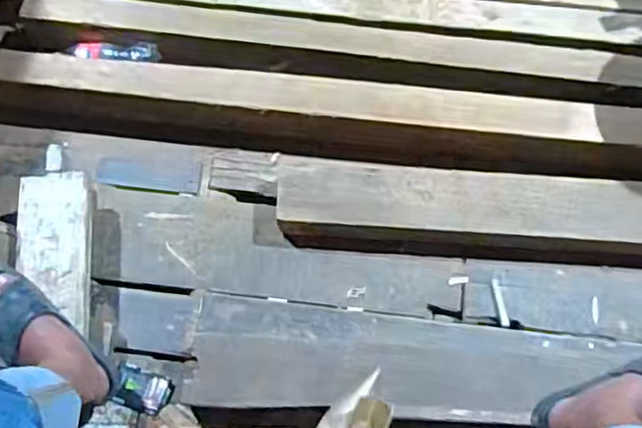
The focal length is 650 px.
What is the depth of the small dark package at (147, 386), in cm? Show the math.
Edge pixels: (113, 381), (171, 401)
Physical size ≈ 10.4 cm
Apparent size = √((171 - 113)² + (401 - 381)²) = 61 px
Depth = focal length · physical size / apparent size = 650 · 10.4 / 61 = 110.8 cm
